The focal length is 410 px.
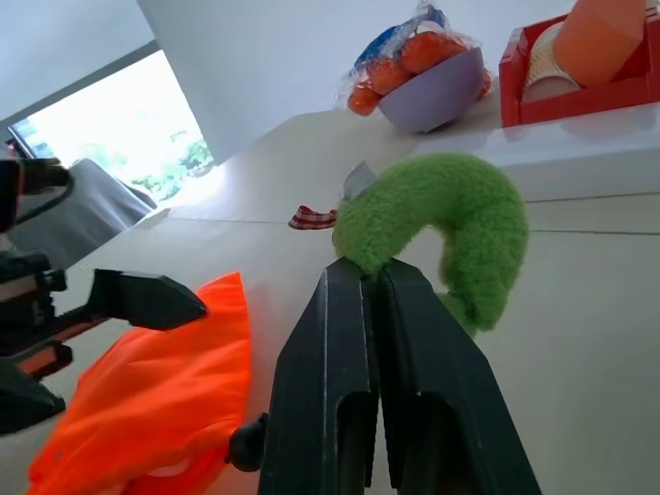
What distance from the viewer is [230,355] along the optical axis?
0.256 meters

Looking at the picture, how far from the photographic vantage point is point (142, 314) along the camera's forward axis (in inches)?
8.36

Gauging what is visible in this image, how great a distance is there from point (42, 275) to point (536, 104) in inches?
16.06

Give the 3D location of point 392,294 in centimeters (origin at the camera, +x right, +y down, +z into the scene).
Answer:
(1.3, 0.9, 7.6)

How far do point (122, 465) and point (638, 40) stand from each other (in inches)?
18.63

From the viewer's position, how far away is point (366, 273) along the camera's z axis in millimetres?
90

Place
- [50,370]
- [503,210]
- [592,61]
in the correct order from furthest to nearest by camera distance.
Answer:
[592,61]
[50,370]
[503,210]

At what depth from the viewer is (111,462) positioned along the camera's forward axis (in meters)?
0.209

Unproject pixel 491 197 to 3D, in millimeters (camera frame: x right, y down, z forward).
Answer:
(40, -12, 97)

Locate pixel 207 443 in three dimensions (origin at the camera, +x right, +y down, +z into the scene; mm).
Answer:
(-60, 101, 209)

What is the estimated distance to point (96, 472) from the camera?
0.682 feet

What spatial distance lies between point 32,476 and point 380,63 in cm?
46.5

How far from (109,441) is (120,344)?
0.308 feet

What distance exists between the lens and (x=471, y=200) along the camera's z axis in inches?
3.81

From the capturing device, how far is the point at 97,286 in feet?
0.712

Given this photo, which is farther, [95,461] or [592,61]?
[592,61]

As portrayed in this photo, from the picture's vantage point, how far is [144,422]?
0.218 m

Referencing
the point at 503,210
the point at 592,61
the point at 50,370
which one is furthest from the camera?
the point at 592,61

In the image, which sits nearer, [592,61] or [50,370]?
[50,370]

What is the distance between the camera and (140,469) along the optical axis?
206 mm

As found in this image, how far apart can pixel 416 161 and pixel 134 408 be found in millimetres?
212

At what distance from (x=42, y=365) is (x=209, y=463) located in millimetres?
97

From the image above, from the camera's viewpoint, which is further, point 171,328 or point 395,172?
point 171,328
